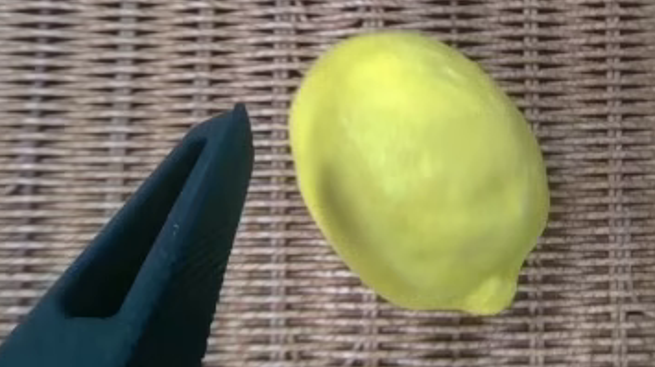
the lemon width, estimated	0.083 meters
